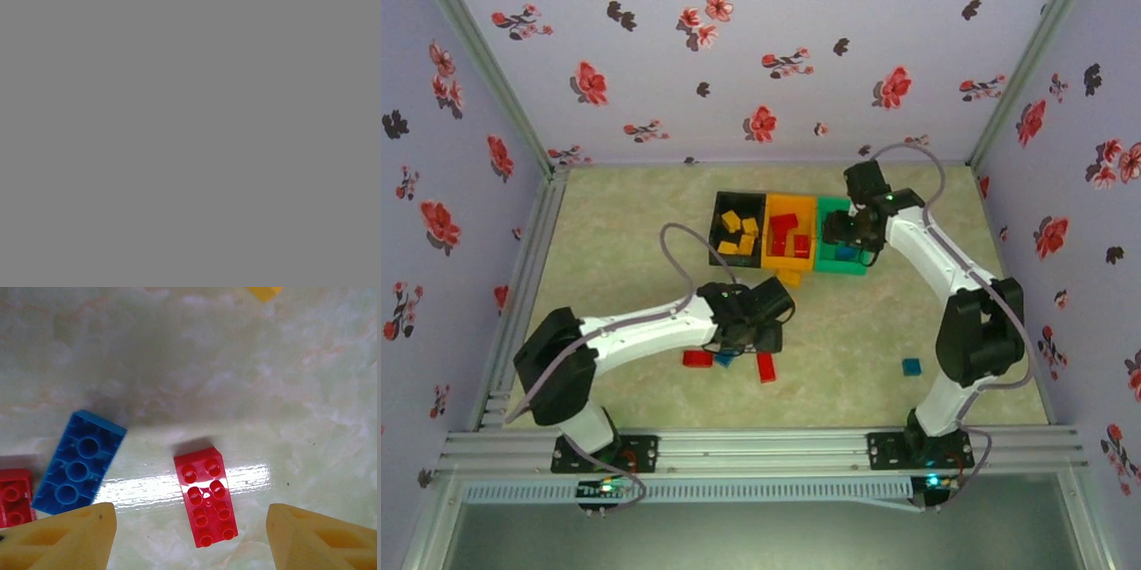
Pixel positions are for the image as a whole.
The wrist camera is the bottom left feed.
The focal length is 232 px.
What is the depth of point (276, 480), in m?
0.18
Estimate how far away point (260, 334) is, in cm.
16.0
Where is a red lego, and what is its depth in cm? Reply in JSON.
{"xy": [206, 497], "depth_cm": 15.8}
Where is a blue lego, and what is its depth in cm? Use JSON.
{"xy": [78, 462], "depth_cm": 14.1}
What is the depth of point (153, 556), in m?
0.18
